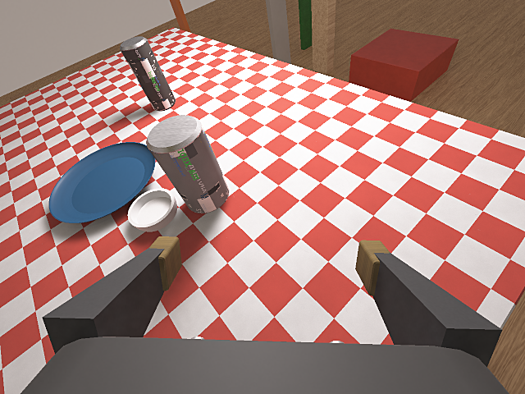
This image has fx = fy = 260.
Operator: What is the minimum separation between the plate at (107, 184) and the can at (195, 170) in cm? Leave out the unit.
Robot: 6.8
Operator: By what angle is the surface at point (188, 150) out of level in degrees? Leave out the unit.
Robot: 89
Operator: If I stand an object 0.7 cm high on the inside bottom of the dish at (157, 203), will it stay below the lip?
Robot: yes
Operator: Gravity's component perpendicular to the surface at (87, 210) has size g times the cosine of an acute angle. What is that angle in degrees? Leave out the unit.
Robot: 3
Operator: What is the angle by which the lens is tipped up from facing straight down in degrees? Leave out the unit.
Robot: 40
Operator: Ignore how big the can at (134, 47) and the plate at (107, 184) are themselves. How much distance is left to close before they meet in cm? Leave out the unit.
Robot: 12.1
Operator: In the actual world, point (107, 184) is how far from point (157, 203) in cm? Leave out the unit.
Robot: 12.1
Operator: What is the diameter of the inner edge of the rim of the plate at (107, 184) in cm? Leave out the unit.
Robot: 17.7
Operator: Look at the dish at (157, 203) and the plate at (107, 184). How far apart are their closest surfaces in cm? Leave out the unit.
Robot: 0.6
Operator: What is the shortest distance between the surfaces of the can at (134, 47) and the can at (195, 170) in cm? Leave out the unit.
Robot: 26.1
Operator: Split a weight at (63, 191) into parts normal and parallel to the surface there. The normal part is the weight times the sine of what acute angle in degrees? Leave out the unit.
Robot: 65
